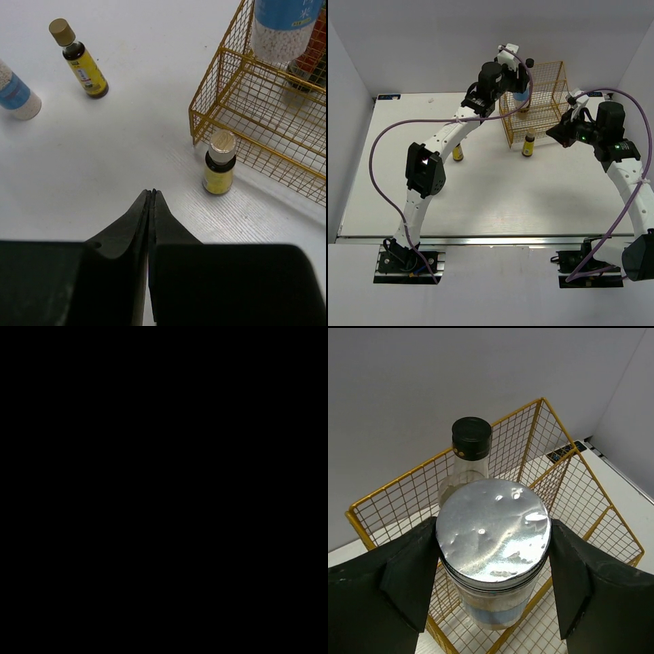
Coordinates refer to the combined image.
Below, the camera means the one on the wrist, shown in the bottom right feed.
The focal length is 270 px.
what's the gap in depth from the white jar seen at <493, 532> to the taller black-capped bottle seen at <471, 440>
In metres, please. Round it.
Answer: Approximately 0.07 meters.
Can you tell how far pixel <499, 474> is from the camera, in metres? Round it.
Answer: Somewhere near 0.53 meters.
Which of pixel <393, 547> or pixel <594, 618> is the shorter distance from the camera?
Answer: Going with pixel <594, 618>.
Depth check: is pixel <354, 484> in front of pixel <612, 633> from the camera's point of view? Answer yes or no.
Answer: no
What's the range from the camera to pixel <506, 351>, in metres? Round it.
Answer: I'd estimate 0.35 meters.
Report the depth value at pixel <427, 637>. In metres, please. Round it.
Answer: Depth: 0.37 meters.
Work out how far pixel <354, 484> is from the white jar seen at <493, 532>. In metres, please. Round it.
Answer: About 0.31 meters.
